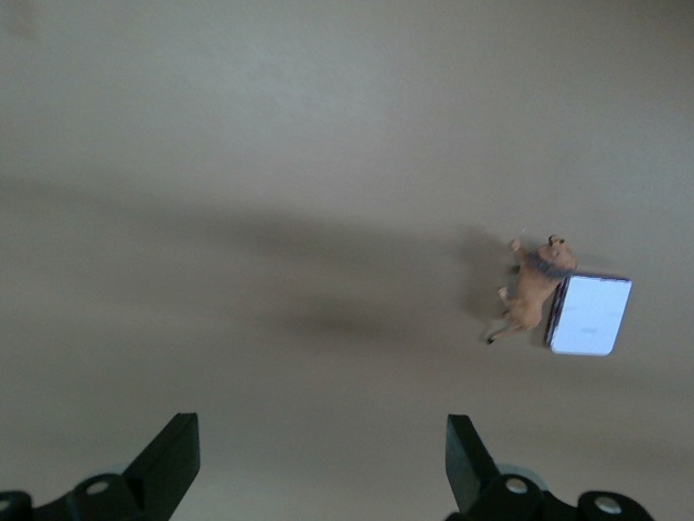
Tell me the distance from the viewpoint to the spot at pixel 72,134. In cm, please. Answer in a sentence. It's roughly 35.1 cm from the lens.
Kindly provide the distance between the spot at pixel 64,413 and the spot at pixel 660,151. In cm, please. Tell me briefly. Approximately 64.4 cm.
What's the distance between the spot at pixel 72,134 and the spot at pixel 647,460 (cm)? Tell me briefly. Around 71.3 cm.
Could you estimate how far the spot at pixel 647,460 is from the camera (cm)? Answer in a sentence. It's 51.2 cm away.
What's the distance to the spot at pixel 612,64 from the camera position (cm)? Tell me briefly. About 38.2 cm from the camera.
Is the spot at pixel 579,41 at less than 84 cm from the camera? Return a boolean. True
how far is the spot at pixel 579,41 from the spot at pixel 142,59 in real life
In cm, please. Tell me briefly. 37.9 cm or so.
